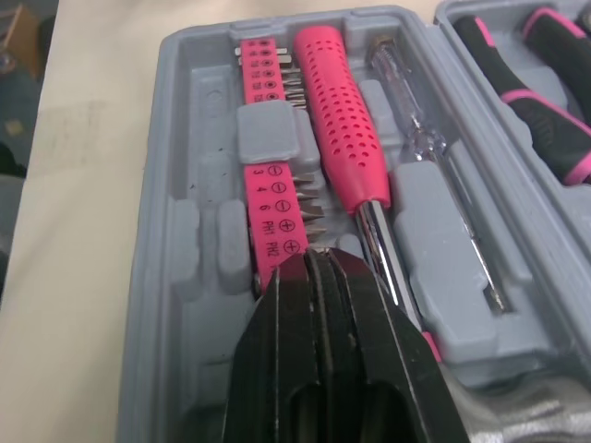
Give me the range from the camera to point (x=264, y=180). Somewhere near 0.120 meters.
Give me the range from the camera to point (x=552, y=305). Somewhere near 0.091 meters.
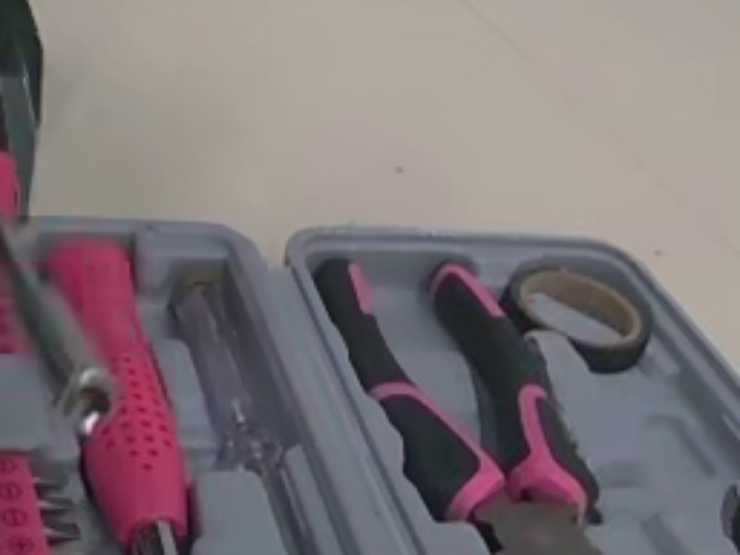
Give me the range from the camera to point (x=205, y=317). Somewhere near 0.290 meters.
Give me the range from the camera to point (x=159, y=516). Somewhere near 0.225 meters.
